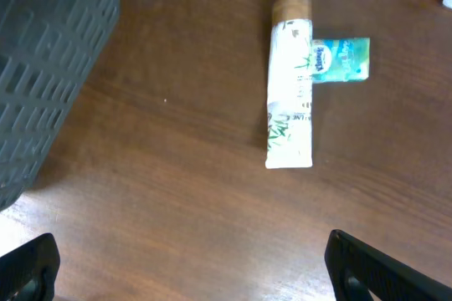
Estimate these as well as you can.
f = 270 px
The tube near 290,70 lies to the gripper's right.
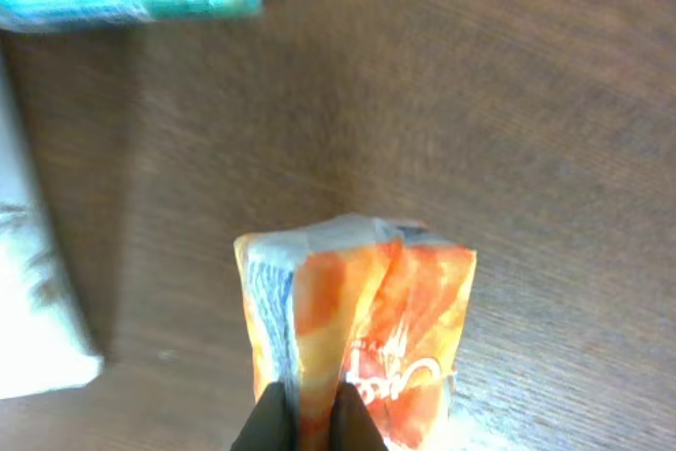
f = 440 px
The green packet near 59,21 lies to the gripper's left.
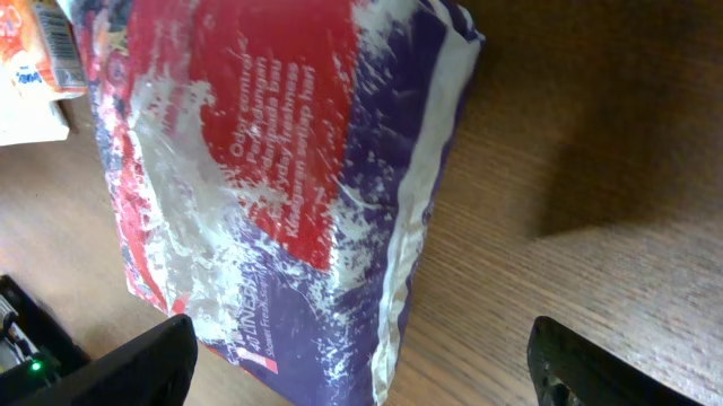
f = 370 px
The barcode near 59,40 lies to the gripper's left.
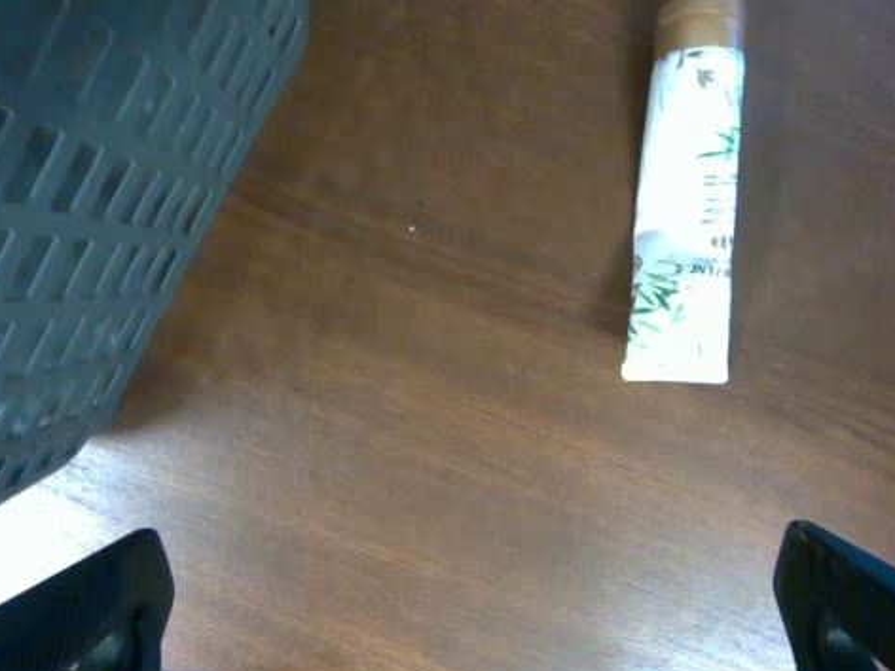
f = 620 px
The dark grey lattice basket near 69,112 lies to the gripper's left.
